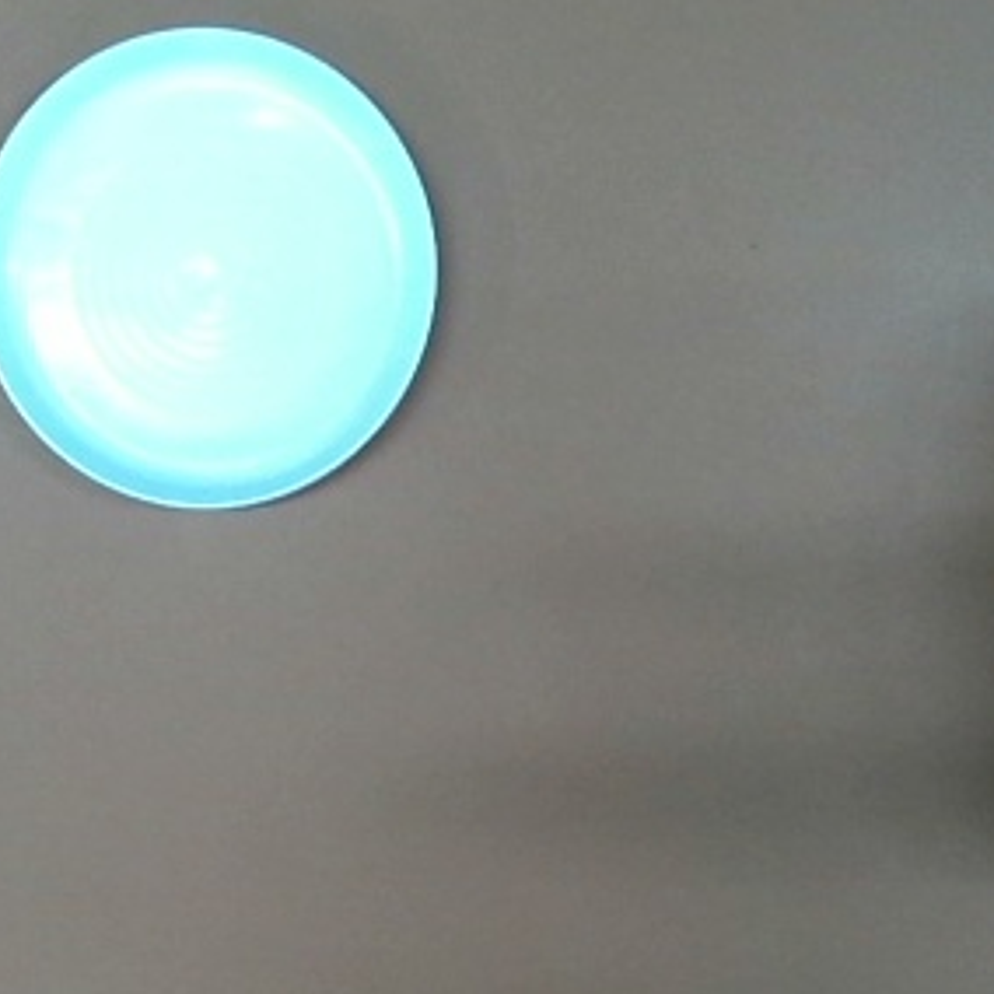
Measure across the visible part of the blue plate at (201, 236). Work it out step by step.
Real span: about 18.4 cm
Opposite edges: (204, 29), (204, 505)
Span in the image = 505 - 29 = 476 px
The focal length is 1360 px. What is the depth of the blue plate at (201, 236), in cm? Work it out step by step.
Depth = focal length * real span / span in the image = 1360 * 18.4 / 476 = 52.6 cm
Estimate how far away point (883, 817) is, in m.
0.593
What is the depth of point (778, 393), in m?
0.560
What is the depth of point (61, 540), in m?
0.578
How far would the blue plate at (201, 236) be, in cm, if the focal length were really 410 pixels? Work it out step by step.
Depth = focal length * real span / span in the image = 410 * 18.4 / 476 = 15.8 cm
